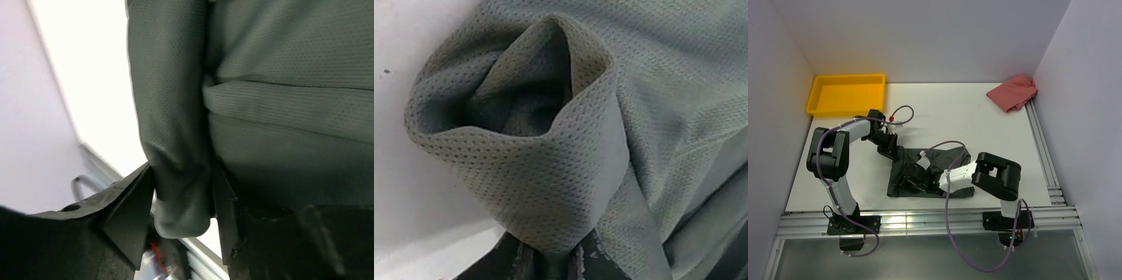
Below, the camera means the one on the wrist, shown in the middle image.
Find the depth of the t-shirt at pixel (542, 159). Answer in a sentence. The camera's distance to the t-shirt at pixel (542, 159) comes out to 10.3cm.
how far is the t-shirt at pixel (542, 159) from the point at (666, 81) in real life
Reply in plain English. Straight-line distance, the point at (666, 81) to the t-shirt at pixel (542, 159): 5.7cm.
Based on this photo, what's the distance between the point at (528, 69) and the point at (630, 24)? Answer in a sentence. The estimated distance from the point at (630, 24) to the point at (528, 69) is 3.1cm.
